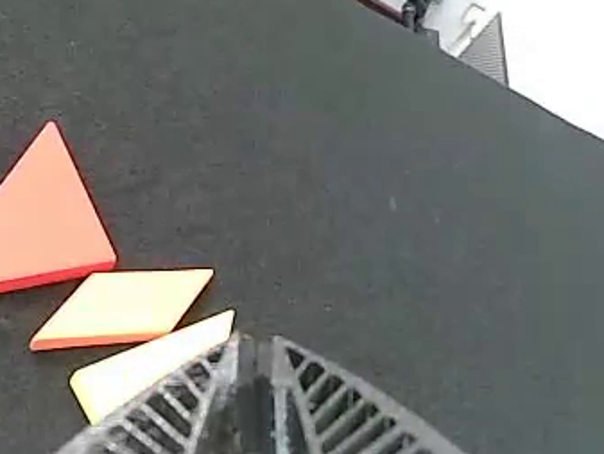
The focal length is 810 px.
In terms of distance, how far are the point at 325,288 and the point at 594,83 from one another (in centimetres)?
116.6

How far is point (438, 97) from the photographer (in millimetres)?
456

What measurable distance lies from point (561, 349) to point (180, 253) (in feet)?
0.619

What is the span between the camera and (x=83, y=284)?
0.285 m

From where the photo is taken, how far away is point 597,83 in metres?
1.356

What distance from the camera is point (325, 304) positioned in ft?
1.085

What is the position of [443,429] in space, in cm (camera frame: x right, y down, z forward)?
(5.6, 8.0, 32.3)

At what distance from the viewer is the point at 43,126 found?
319 millimetres

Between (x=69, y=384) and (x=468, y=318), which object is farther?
(x=468, y=318)

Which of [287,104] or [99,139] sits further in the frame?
[287,104]

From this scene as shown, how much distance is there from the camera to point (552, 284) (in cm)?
40.8

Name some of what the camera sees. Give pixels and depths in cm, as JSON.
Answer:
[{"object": "orange parallelogram", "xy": [122, 307], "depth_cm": 28.4}, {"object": "yellow triangle", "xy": [149, 363], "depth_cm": 27.9}]

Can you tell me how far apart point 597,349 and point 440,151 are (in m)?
0.126

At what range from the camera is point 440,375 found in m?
0.337

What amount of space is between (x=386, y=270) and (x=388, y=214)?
0.033 meters

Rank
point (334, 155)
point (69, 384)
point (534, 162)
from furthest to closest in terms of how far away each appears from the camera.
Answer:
point (534, 162) → point (334, 155) → point (69, 384)

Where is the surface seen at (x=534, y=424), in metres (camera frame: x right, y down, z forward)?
(0.099, 0.084, 0.346)

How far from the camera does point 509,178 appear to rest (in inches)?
17.48
